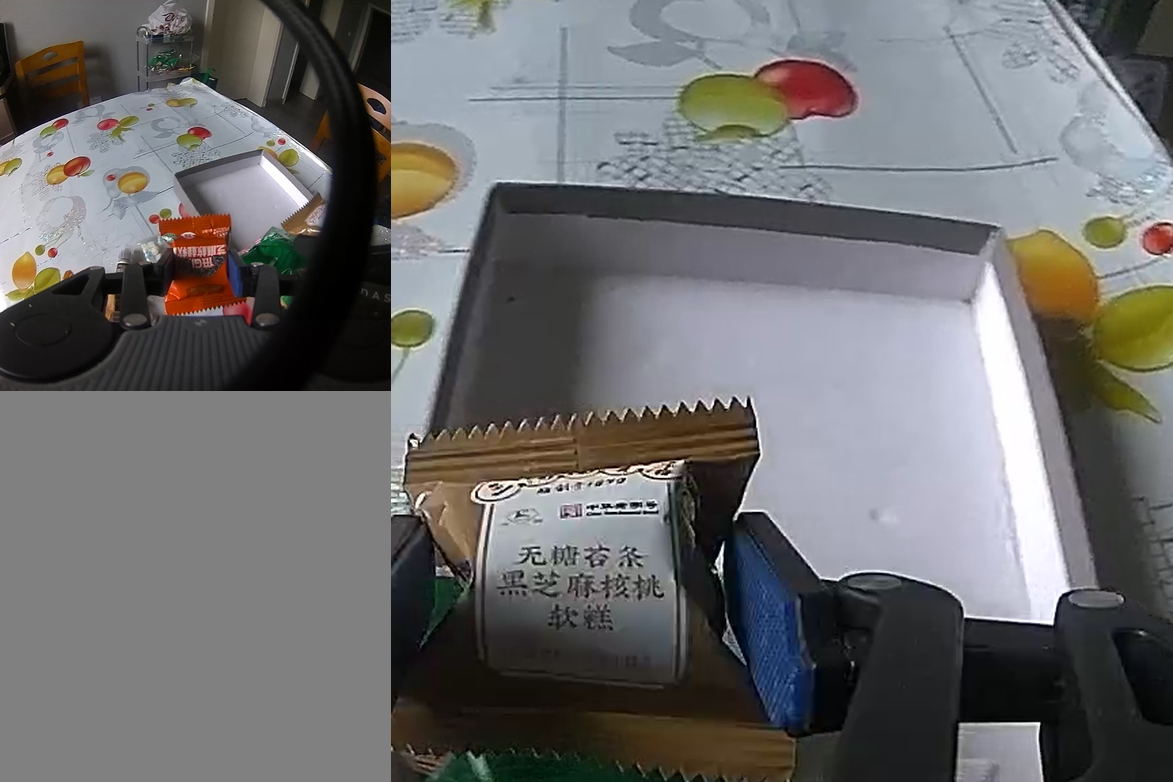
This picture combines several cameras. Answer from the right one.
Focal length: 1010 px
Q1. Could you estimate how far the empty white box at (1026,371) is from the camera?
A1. Looking through the camera, the empty white box at (1026,371) is about 34.7 cm away.

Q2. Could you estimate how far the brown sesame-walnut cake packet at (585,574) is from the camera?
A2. Looking through the camera, the brown sesame-walnut cake packet at (585,574) is about 12.7 cm away.

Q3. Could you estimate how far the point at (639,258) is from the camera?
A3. Looking through the camera, the point at (639,258) is about 37.9 cm away.

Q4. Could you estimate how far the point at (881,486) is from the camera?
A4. Looking through the camera, the point at (881,486) is about 34.3 cm away.

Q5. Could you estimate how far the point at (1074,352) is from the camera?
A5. Looking through the camera, the point at (1074,352) is about 39.6 cm away.

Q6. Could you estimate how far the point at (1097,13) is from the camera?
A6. Looking through the camera, the point at (1097,13) is about 154.0 cm away.

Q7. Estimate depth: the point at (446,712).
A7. Measured from the camera, the point at (446,712) is 12.0 cm away.

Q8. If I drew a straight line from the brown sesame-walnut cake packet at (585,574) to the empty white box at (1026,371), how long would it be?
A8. The segment joining the brown sesame-walnut cake packet at (585,574) and the empty white box at (1026,371) has a length of 24.8 cm.

